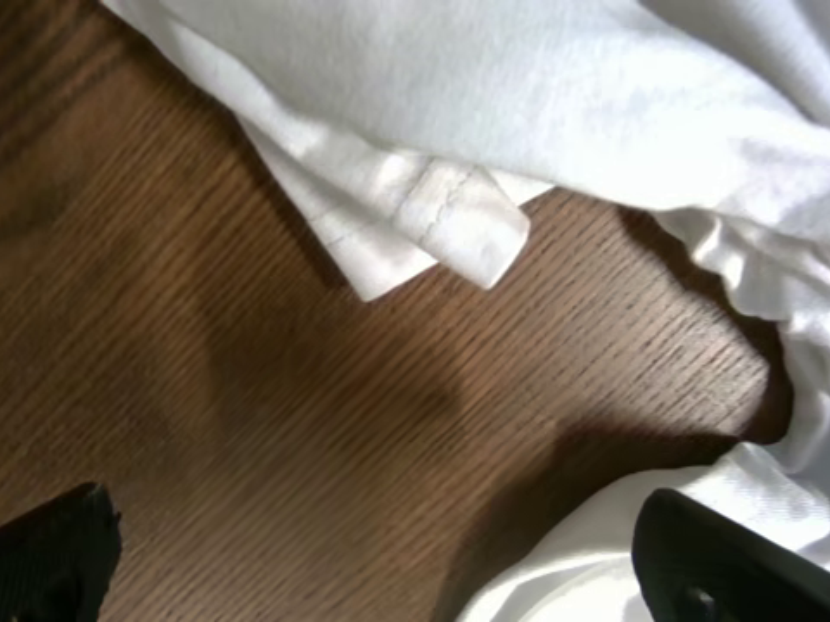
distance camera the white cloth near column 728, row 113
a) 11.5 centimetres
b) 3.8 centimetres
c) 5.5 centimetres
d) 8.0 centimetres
d
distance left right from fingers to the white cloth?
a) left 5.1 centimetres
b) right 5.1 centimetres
b
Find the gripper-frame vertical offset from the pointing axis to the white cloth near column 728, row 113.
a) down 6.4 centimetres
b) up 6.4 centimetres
b
